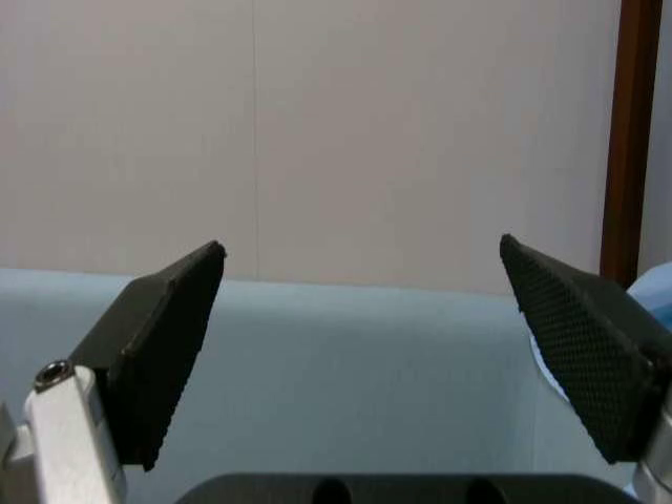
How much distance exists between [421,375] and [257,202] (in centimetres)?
44.1

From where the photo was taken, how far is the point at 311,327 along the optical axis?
0.703m

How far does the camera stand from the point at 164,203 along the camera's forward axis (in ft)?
2.648

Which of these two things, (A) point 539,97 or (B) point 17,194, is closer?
(A) point 539,97

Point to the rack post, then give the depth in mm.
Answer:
(635,135), 607 mm

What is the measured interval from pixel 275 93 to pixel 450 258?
45.7cm

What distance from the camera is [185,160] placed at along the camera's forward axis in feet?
2.605

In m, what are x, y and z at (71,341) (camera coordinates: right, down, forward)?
(-0.648, 0.162, 0.836)

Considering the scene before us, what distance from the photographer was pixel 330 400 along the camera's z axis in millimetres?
690

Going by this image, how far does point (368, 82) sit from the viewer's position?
0.701 m

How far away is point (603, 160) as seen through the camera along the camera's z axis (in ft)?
2.031

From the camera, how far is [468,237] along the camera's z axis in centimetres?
67.0

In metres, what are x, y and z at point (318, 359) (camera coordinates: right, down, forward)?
(-0.029, 0.160, 0.694)

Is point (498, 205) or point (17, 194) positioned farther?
point (17, 194)

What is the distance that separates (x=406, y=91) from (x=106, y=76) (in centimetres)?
73.0

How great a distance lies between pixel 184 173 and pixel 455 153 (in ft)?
1.975

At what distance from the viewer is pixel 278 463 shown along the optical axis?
28.44 inches

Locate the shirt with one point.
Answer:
(656, 288)
